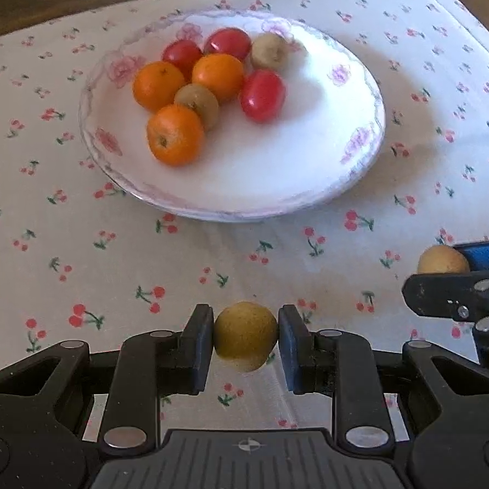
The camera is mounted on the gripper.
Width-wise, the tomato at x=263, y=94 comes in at 2.7 cm.
